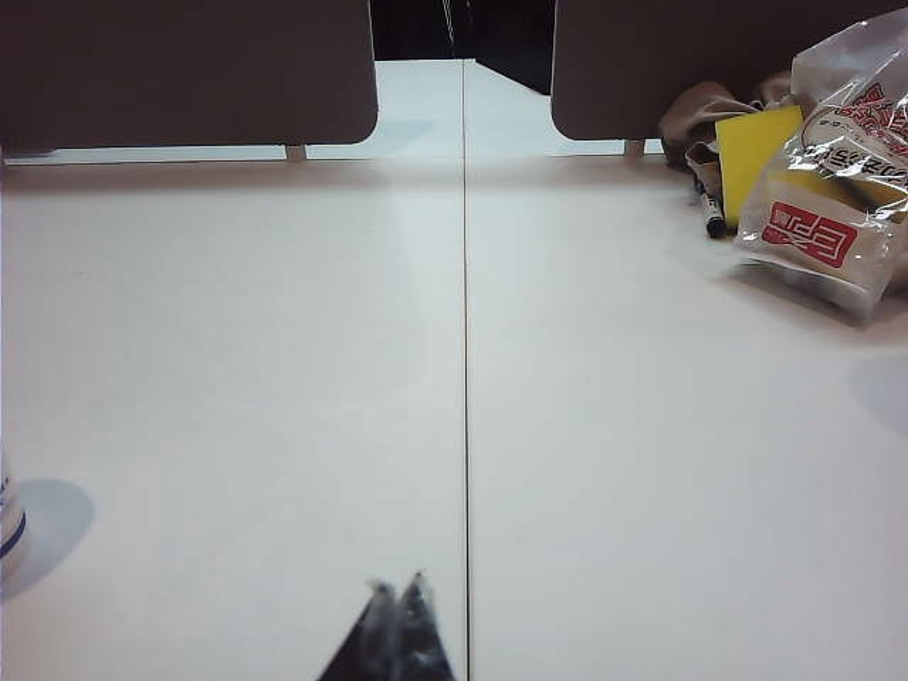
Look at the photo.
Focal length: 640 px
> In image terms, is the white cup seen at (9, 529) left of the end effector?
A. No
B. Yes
B.
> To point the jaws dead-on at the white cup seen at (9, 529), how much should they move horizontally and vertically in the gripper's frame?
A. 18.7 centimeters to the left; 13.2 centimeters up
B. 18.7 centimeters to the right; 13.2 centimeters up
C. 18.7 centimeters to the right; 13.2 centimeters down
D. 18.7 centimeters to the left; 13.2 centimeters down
D.
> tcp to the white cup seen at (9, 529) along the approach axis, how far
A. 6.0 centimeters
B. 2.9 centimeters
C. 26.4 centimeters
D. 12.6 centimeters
D.
